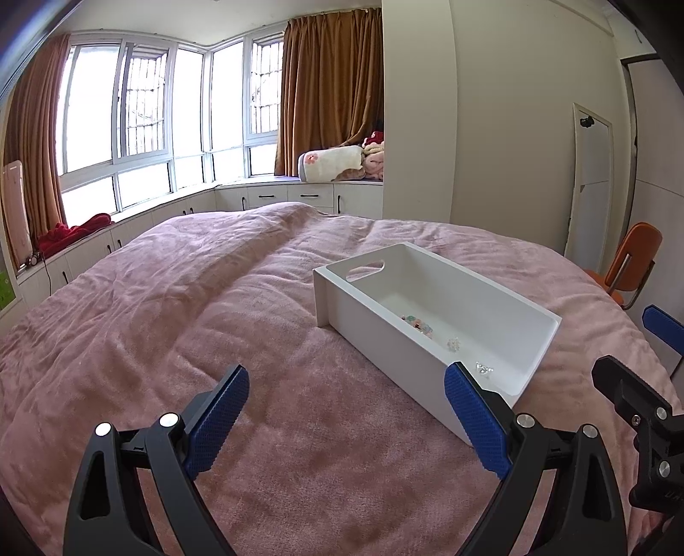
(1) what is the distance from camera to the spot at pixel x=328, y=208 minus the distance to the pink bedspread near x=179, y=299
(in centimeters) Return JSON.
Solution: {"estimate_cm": 138}
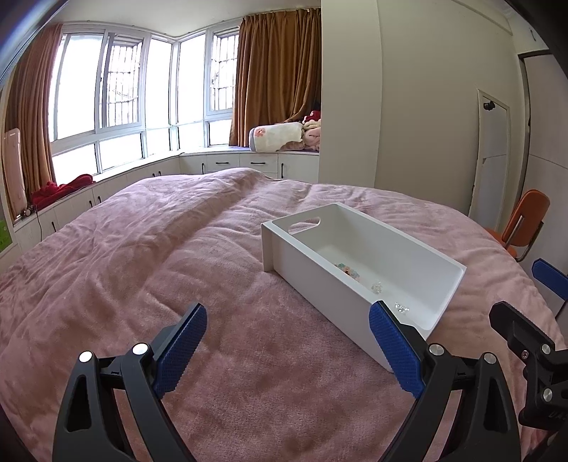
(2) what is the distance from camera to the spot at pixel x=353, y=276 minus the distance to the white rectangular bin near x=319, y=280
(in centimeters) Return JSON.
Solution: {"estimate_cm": 11}
